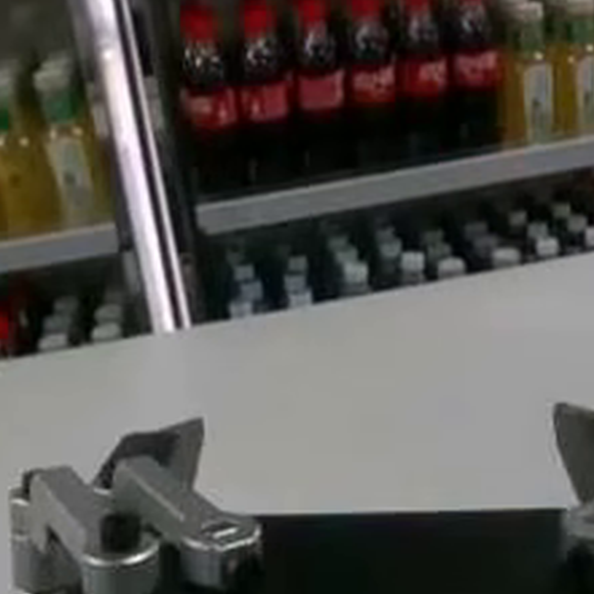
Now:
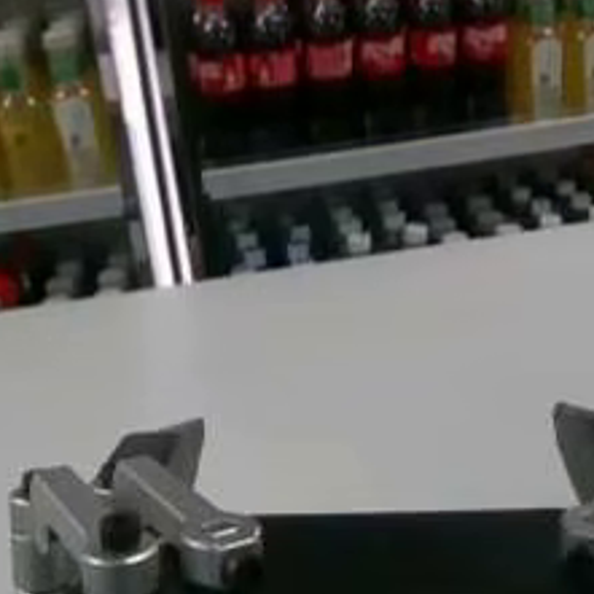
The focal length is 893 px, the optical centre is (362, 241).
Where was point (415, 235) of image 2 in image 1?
[412, 262]
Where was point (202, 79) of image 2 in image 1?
[194, 114]
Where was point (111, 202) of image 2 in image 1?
[106, 240]
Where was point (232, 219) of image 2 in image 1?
[229, 251]
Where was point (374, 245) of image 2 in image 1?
[371, 275]
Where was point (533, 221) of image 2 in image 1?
[529, 244]
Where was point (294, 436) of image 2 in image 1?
[288, 490]
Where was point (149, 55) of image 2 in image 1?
[140, 91]
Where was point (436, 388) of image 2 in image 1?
[431, 435]
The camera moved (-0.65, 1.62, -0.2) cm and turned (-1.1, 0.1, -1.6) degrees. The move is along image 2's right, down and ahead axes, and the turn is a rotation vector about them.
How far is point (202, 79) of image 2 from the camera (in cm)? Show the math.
Match in image 1: (194, 114)
Lens distortion: small
Corrected for the turn = (194, 114) rotated by (1.1, -0.1, 1.6) degrees = (196, 92)
Parallax in y = 92 - 79 = 13 px
Pixels from centre = 92 - 241 = -149 px
Depth = (focal length × move down - pixels from centre × move ahead) / parallax = (893 × 1.62 - (-149) × (-0.2)) / 13 = (1446.66 - 29.8) / 13 = 1416.86 / 13 = 109.0 cm
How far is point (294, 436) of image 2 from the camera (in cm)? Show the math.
Match in image 1: (288, 490)
Lens distortion: small
Corrected for the turn = (288, 490) rotated by (1.1, -0.1, 1.6) degrees = (280, 469)
Parallax in y = 469 - 436 = 33 px
Pixels from centre = 469 - 241 = 228 px
Depth = (focal length × move down - pixels from centre × move ahead) / parallax = (893 × 1.62 - 228 × (-0.2)) / 33 = (1446.66 - (-45.6)) / 33 = 1492.26 / 33 = 45.2 cm
